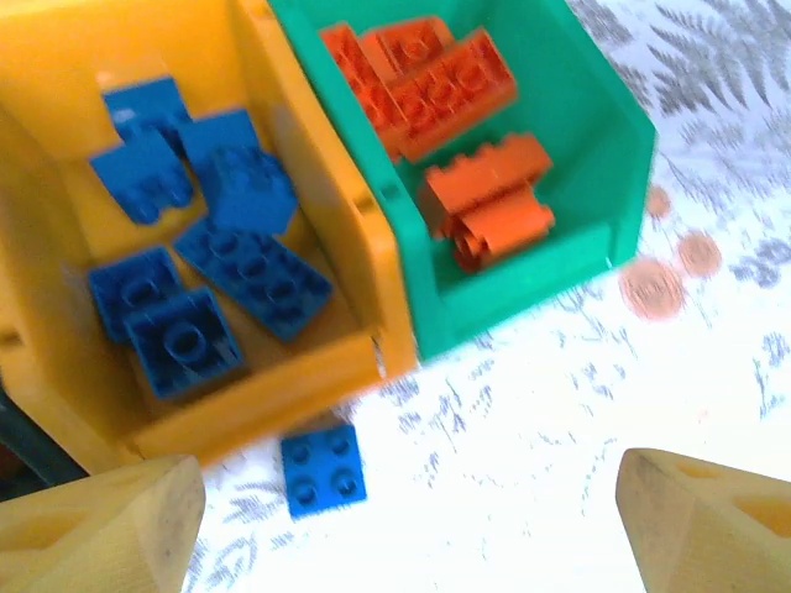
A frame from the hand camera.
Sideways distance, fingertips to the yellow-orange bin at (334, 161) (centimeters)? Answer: left by 2.5 centimeters
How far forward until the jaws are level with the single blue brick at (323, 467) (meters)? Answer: 0.076 meters
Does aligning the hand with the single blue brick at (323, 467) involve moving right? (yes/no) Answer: no
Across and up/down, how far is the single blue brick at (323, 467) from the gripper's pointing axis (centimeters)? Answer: left by 3.3 centimeters; down by 7.5 centimeters
